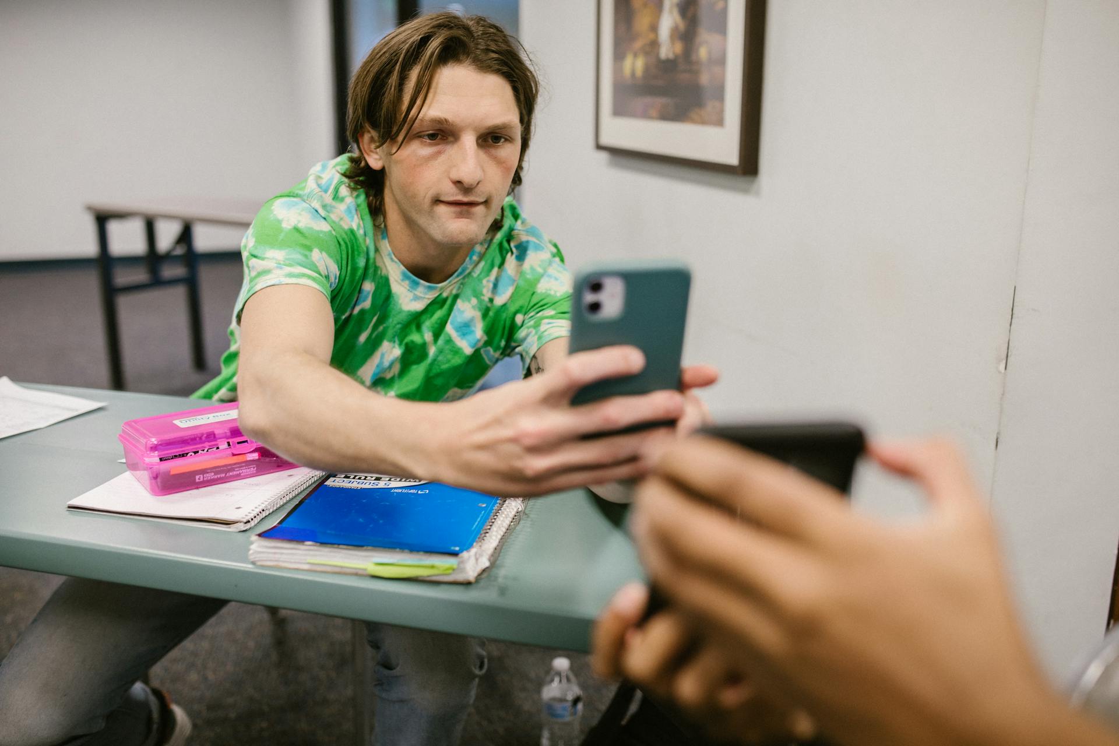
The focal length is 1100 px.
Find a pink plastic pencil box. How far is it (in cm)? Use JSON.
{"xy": [195, 450], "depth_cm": 100.6}
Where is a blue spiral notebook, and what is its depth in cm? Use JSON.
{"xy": [390, 530], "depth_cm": 90.4}
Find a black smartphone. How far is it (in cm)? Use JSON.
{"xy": [797, 452], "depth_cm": 67.3}
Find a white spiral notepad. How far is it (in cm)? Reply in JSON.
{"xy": [200, 500], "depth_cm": 97.8}
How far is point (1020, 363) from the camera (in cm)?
117.3
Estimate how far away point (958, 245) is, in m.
1.246
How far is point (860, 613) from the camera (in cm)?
51.2
